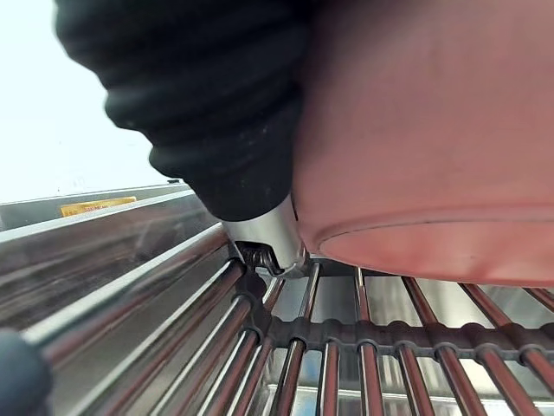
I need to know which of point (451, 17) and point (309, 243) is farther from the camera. Point (309, 243) is further.
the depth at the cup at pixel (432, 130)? The cup at pixel (432, 130) sits about 2.6 inches away.
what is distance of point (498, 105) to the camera Depth: 2.3 inches.
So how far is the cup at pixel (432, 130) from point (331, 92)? About 1.1 inches, straight-line.
